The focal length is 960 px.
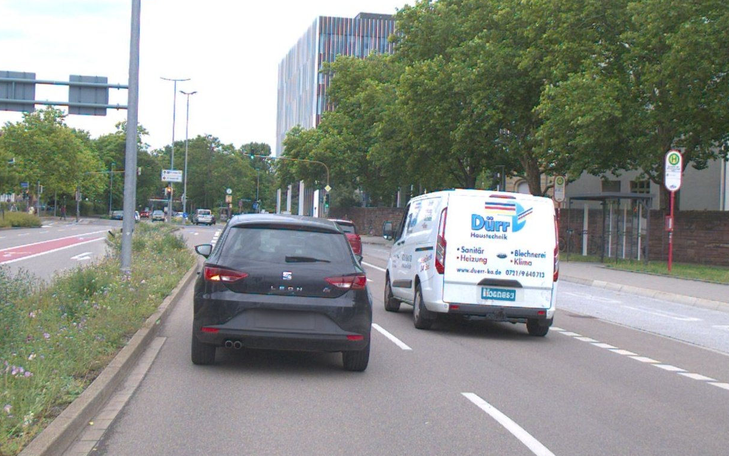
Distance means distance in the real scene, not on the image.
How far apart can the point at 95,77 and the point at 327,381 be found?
38981 mm

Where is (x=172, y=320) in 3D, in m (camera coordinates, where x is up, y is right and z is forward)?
(-1.18, -2.58, 12.87)

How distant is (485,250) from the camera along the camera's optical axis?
42.5 ft

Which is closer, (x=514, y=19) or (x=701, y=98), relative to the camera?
(x=701, y=98)

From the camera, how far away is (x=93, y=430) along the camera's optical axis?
21.7ft

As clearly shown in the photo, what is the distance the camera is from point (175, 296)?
15.1 m

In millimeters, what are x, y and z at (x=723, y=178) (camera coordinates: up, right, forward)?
(2851, 21395, 58288)

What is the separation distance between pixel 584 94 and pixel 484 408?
34.5 metres

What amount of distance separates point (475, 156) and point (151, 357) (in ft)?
171

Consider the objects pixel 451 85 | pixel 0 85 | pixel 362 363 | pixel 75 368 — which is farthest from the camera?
pixel 451 85

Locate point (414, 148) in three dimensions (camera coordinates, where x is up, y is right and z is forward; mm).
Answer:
(4427, 2947, 56792)

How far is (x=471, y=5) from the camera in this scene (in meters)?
55.7

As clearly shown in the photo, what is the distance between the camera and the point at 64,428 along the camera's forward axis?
607 cm

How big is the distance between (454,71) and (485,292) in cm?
3657

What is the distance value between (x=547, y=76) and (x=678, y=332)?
1359 inches

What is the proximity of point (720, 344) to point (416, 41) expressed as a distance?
38753mm

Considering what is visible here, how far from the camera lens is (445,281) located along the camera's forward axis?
42.7ft

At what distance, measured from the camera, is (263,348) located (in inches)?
328

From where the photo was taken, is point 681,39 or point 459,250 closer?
point 459,250

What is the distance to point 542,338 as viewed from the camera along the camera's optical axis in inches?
543

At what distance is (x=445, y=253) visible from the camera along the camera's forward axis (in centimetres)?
1308

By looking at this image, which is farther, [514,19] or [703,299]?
[514,19]

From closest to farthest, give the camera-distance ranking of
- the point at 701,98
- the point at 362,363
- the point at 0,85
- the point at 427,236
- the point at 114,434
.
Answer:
1. the point at 114,434
2. the point at 362,363
3. the point at 427,236
4. the point at 701,98
5. the point at 0,85
